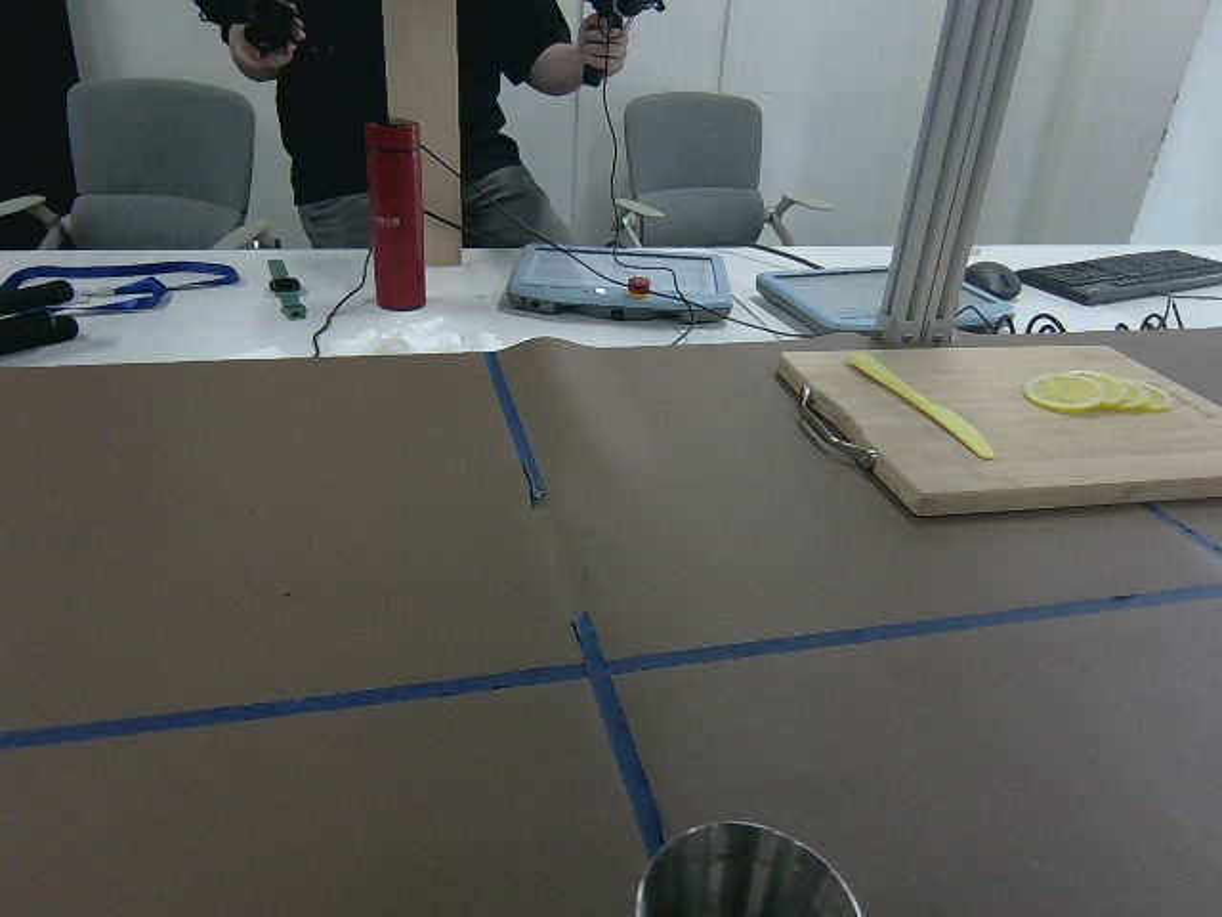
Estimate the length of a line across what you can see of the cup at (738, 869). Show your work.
Actual size ≈ 4.1 cm
Opposite edges: (648, 869), (831, 869)
Size in pixels = 831 - 648 = 183 px
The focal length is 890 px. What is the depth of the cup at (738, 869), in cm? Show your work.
Depth = focal length · actual size / size in pixels = 890 · 4.1 / 183 = 19.9 cm
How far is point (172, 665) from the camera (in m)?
0.40
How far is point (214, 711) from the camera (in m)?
0.38
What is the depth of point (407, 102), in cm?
120.2
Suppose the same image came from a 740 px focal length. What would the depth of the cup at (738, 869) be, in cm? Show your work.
Depth = focal length · actual size / size in pixels = 740 · 4.1 / 183 = 16.6 cm
